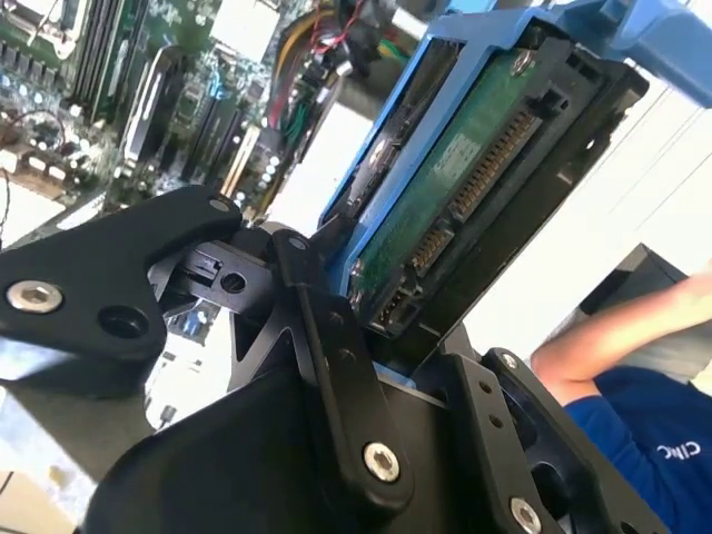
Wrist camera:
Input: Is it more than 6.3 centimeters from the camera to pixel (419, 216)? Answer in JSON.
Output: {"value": true}
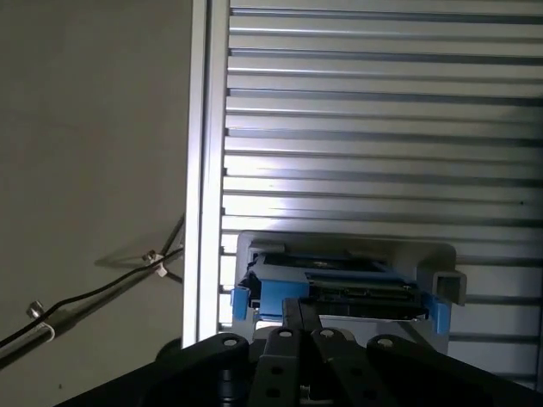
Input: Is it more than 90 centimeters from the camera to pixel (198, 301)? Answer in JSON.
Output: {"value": false}
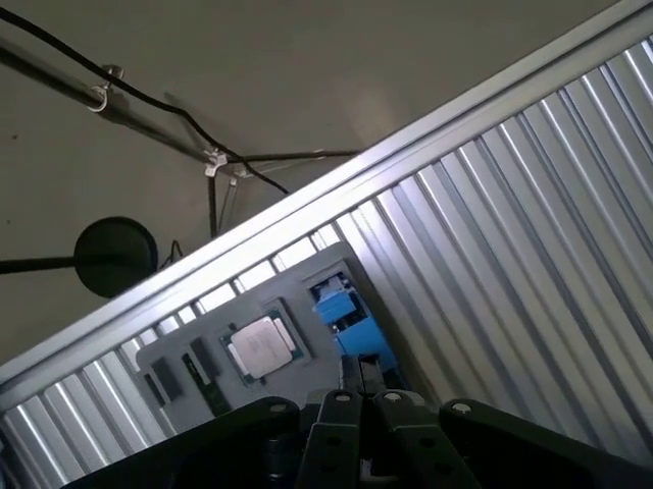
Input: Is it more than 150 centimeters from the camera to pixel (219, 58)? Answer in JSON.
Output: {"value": false}
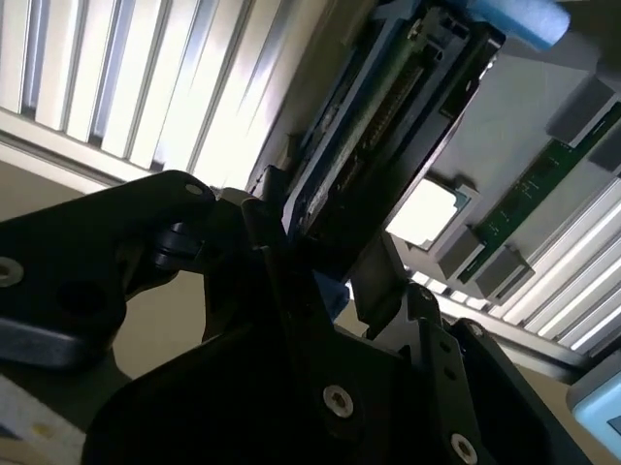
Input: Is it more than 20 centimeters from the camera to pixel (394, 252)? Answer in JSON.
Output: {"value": false}
